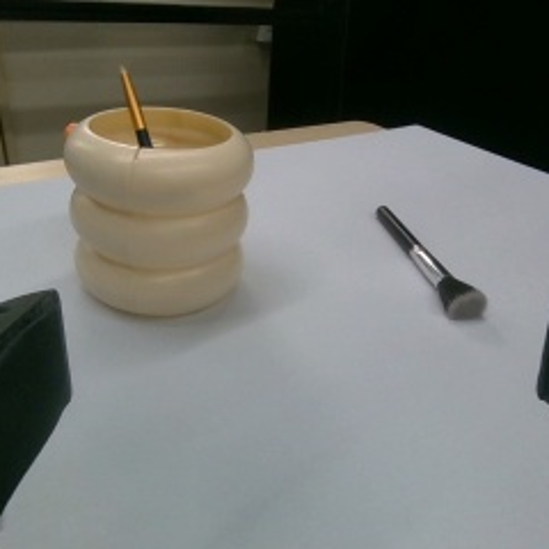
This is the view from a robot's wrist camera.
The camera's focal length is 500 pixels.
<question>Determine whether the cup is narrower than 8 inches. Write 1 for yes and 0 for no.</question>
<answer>1</answer>
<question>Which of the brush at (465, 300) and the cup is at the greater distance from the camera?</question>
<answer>The brush</answer>
